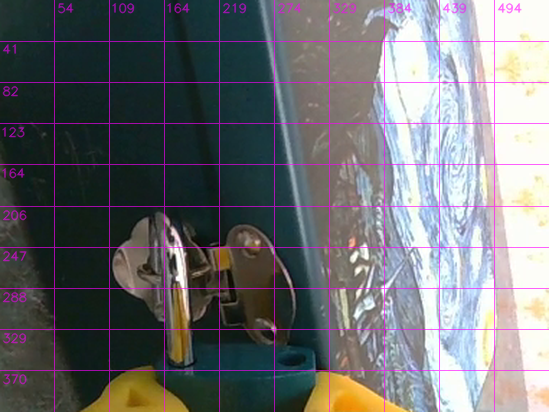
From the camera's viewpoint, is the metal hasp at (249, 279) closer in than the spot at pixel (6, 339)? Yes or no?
yes
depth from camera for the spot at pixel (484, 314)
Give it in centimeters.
approx. 19.5 centimeters
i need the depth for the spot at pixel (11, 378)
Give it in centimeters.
approx. 12.8 centimeters
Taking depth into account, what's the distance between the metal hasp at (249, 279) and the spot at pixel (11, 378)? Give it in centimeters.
approx. 7.2 centimeters
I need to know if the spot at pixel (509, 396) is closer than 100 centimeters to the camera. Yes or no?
yes
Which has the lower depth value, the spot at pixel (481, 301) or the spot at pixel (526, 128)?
the spot at pixel (481, 301)
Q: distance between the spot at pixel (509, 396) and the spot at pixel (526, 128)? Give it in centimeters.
approx. 29.5 centimeters
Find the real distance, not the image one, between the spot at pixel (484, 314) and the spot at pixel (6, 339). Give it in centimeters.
approx. 14.9 centimeters
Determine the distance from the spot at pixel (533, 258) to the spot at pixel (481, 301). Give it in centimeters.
approx. 47.3 centimeters
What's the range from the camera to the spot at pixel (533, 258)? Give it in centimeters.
approx. 61.3 centimeters
